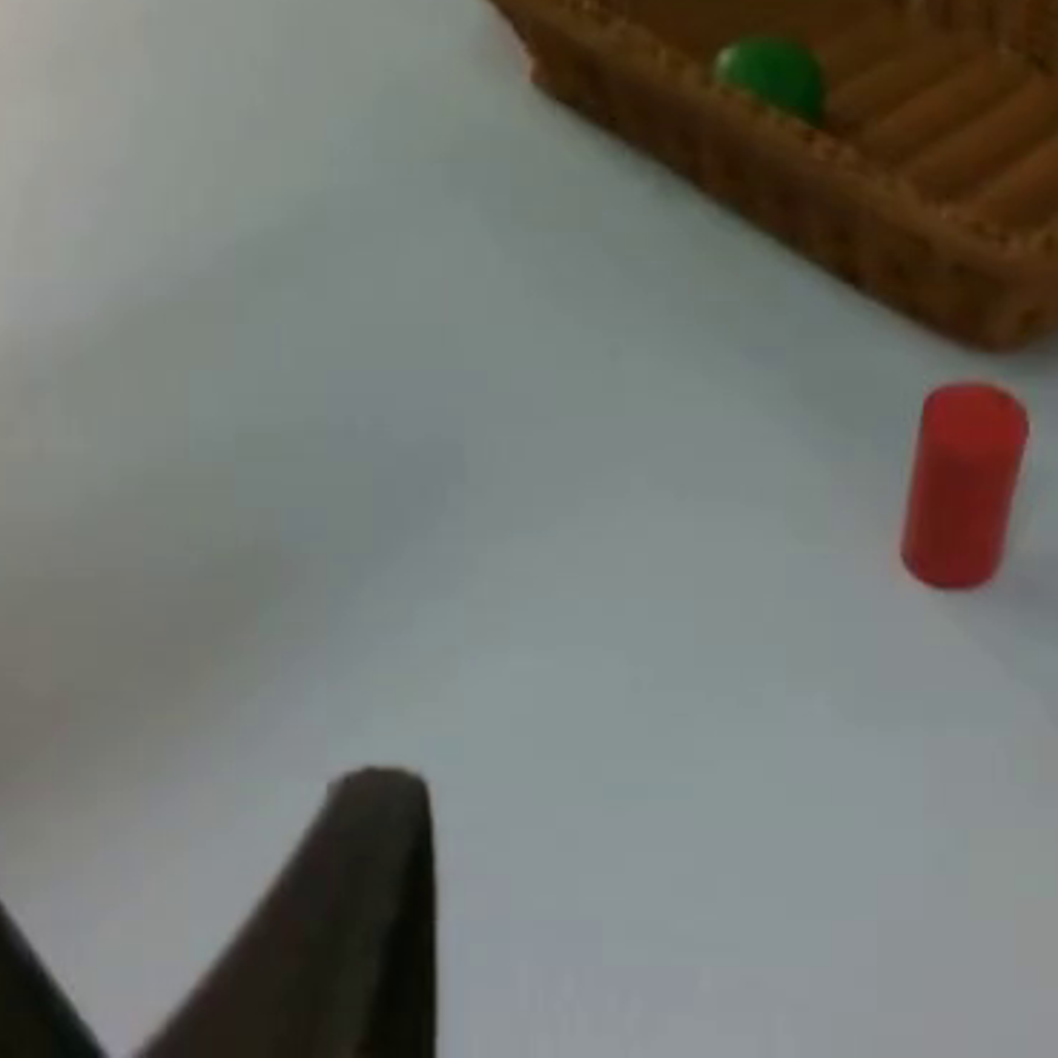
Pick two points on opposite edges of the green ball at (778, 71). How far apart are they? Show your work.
True size ≈ 3.8 cm
Opposite edges: (725, 48), (823, 90)
Size in pixels = √((823 - 725)² + (90 - 48)²) = 107 px
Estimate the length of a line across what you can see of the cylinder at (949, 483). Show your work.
True size ≈ 2.7 cm
Opposite edges: (911, 478), (1013, 493)
Size in pixels = √((1013 - 911)² + (493 - 478)²) = 103 px
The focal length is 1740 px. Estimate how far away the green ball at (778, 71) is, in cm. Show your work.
Depth = focal length · true size / size in pixels = 1740 · 3.8 / 107 = 61.8 cm
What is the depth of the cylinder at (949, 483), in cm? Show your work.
Depth = focal length · true size / size in pixels = 1740 · 2.7 / 103 = 45.6 cm
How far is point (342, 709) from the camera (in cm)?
48.9
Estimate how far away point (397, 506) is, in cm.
54.4
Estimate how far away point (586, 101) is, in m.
0.67
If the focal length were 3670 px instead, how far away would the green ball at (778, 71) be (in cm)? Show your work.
Depth = focal length · true size / size in pixels = 3670 · 3.8 / 107 = 130.3 cm
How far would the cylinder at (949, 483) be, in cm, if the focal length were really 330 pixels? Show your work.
Depth = focal length · true size / size in pixels = 330 · 2.7 / 103 = 8.7 cm
